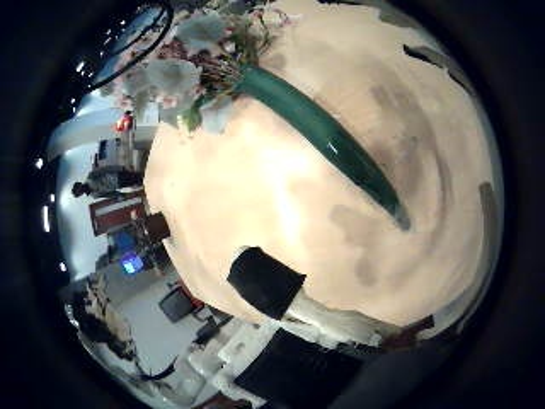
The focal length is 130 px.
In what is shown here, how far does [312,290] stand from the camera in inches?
7.03

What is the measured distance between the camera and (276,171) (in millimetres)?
162

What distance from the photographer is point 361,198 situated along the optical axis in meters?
0.121

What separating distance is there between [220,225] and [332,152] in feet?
0.755

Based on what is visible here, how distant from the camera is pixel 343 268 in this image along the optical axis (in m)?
0.147

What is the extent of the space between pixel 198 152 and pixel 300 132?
0.698 feet

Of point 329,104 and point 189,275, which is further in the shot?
point 189,275

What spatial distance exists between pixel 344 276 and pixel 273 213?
0.453ft

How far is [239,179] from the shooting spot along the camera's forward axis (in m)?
0.195

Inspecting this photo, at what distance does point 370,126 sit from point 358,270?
174 mm

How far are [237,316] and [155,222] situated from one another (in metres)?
0.471

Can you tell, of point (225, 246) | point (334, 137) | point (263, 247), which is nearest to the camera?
point (334, 137)

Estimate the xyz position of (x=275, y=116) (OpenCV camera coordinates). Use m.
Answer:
(0.008, -0.107, 0.145)

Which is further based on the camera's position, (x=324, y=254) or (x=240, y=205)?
(x=240, y=205)

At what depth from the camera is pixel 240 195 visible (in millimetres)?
201

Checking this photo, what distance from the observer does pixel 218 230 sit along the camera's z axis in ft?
0.834

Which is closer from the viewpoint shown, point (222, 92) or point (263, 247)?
point (222, 92)

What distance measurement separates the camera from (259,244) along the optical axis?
0.207 meters

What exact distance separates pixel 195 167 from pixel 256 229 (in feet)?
0.611

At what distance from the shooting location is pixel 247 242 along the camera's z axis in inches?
8.65

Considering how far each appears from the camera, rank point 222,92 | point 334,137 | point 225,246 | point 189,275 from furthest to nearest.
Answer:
point 189,275 → point 225,246 → point 222,92 → point 334,137

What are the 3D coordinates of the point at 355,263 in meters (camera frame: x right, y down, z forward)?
(0.113, 0.081, 0.138)

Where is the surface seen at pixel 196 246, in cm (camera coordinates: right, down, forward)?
(-20.9, 13.0, 33.3)
